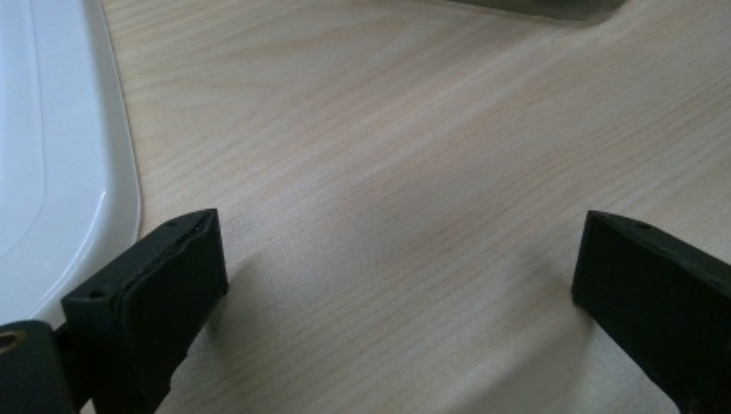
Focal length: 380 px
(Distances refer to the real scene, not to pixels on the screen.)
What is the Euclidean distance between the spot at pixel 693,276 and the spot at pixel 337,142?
0.094 m
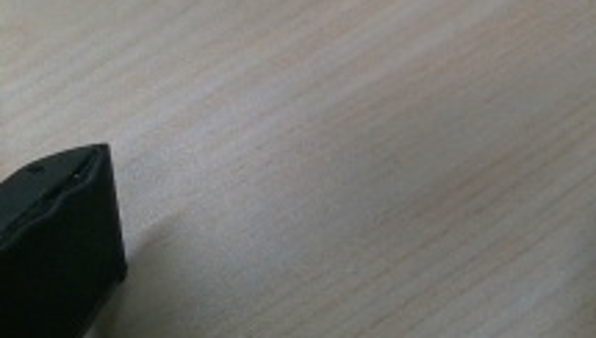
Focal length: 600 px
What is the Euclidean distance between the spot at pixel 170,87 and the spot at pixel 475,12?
0.064 m
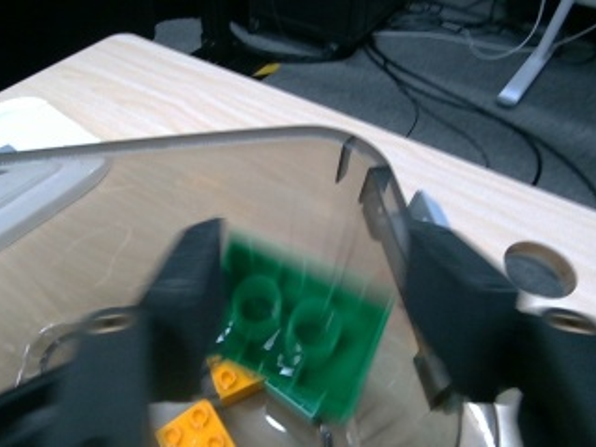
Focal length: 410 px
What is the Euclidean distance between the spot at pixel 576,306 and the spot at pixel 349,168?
0.208 m
